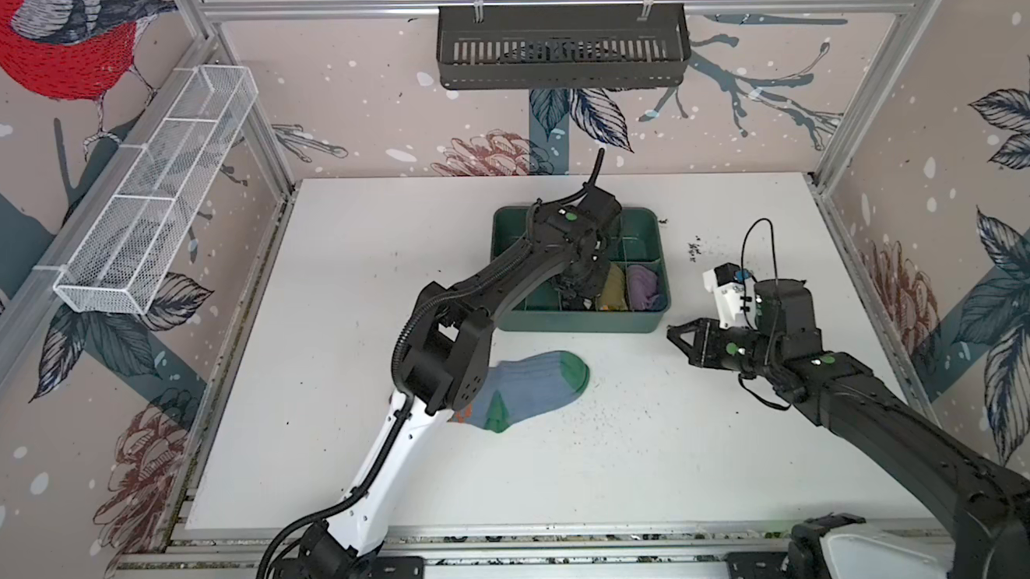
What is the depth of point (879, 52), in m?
1.02
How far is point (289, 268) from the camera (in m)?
1.09
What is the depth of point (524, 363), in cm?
95.0
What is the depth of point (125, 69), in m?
0.81
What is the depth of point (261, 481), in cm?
83.3
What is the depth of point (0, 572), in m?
0.75
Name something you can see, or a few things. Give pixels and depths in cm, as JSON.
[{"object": "aluminium frame back bar", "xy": [901, 4], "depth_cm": 91.9}, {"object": "black hanging wire basket", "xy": [502, 52], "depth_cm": 107.3}]
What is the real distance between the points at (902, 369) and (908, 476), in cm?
58.3
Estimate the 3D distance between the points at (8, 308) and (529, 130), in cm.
85.6
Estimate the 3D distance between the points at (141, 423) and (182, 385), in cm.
9.5
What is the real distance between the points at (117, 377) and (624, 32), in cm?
93.2
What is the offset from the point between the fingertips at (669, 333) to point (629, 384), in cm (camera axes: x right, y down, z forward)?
-4.7, 9.7, 7.4
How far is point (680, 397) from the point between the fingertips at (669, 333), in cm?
13.4
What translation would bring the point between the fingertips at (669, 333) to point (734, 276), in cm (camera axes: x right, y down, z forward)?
7.2, -9.2, -7.4
